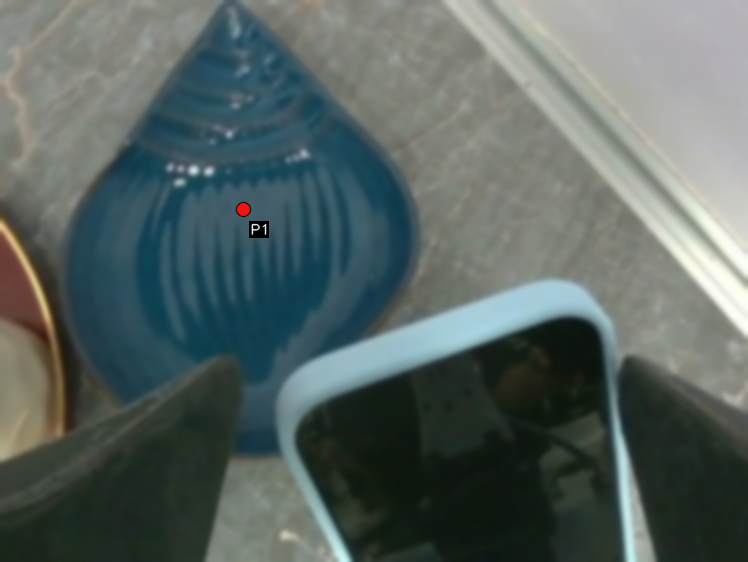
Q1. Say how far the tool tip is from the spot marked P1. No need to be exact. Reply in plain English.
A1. It measures 200 mm.

